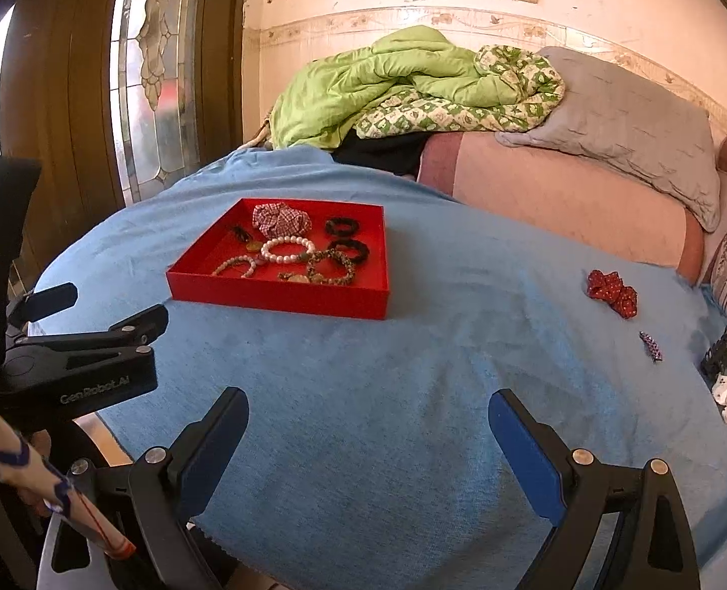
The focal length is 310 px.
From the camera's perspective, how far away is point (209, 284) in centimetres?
28.6

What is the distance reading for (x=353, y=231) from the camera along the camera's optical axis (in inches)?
17.76

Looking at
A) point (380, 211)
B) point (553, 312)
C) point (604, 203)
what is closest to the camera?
point (553, 312)

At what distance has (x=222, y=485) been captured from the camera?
0.512 feet

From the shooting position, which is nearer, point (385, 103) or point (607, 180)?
point (607, 180)

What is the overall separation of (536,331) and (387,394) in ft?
0.62

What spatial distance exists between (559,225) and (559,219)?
14mm

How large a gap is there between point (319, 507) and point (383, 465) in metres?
0.05

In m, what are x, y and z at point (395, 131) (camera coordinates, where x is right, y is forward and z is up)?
(0.081, 0.706, 0.416)

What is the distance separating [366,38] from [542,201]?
82.0 centimetres

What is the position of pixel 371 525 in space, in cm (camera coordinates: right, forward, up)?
(0.4, 14.3, -13.4)

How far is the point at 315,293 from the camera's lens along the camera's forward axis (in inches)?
11.36

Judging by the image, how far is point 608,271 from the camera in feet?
1.44

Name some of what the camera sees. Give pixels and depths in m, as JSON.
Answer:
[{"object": "blue-covered desk", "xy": [425, 409], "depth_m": 0.215}, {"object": "red scrunchie", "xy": [612, 292], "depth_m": 0.327}, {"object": "red tray", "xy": [279, 295], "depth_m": 0.291}]

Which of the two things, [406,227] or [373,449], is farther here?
[406,227]

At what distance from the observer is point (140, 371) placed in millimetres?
105

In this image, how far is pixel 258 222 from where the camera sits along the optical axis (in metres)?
0.43

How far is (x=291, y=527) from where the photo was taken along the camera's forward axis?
0.14 m
